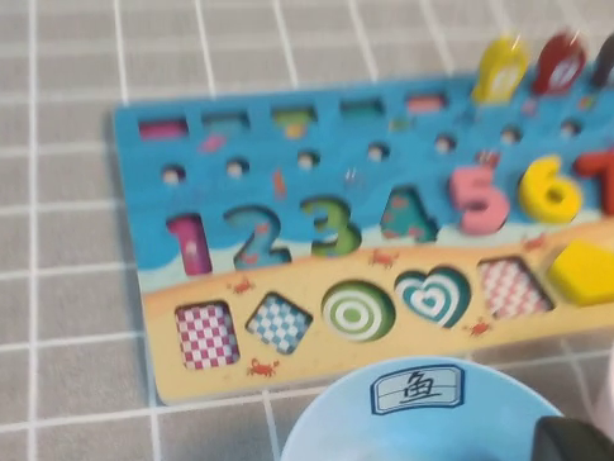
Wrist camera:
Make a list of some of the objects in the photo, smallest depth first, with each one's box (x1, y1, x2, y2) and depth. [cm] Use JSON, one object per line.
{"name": "pink number five", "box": [449, 166, 510, 236], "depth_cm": 39.4}
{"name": "yellow number six", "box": [519, 155, 582, 224], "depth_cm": 40.4}

